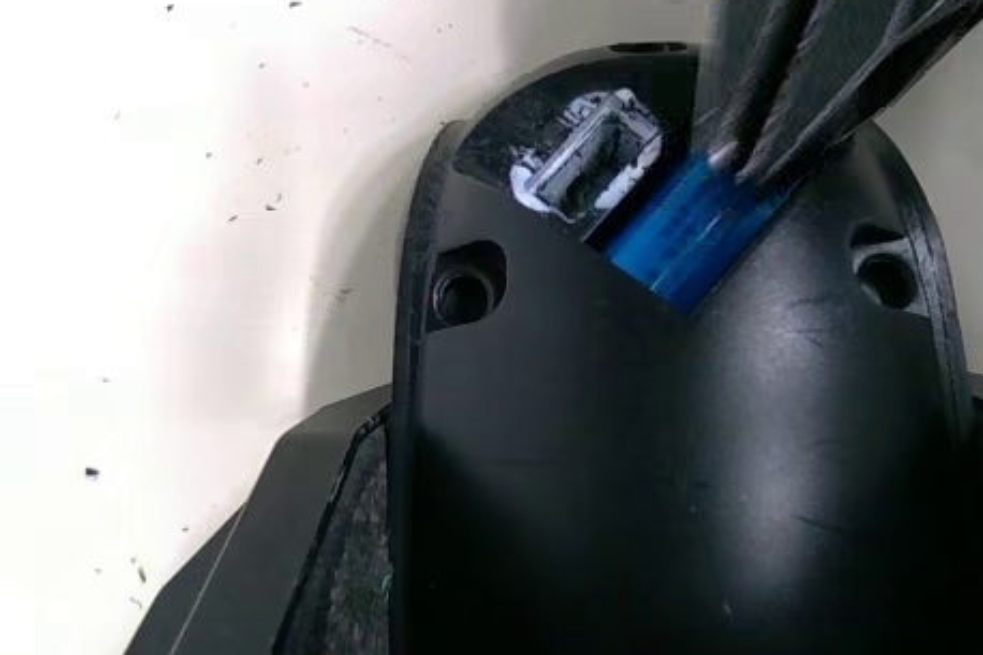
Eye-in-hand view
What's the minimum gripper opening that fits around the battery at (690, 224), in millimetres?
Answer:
Around 14mm, I'd say.
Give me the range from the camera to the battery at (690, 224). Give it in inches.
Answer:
It's 3.2in away.
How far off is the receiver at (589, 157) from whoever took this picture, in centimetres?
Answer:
Roughly 8.6cm from the viewpoint.
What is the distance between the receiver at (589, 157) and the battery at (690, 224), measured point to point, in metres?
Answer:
It's about 0.013m.
